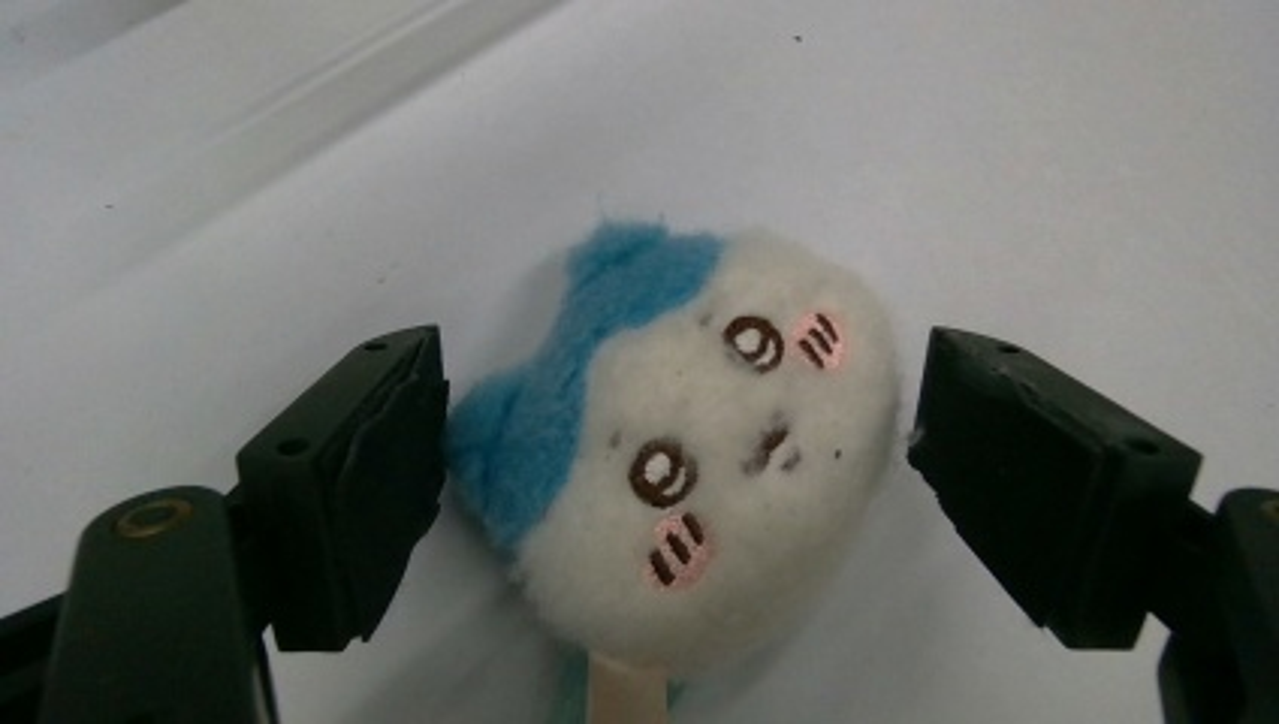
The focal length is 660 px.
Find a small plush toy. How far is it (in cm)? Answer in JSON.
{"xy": [680, 466], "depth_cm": 8.3}
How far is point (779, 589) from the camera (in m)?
0.08
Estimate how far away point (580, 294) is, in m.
0.10
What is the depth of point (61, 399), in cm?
10.4
